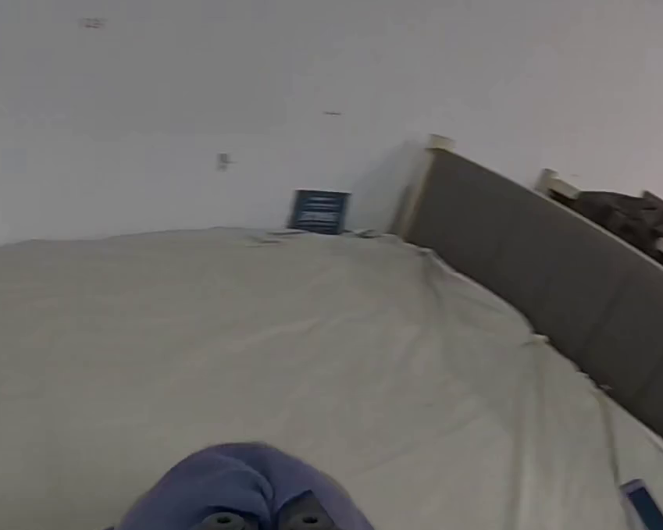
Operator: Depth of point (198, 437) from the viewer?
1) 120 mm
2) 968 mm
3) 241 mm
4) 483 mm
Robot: 4
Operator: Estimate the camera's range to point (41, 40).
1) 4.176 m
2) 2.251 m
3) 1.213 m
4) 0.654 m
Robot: 4
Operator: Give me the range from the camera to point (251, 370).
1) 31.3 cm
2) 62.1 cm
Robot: 2
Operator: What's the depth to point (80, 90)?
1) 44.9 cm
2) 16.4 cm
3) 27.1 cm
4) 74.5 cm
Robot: 4
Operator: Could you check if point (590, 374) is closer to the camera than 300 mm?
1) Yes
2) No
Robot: 2
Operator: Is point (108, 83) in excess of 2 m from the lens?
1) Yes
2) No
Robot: 2
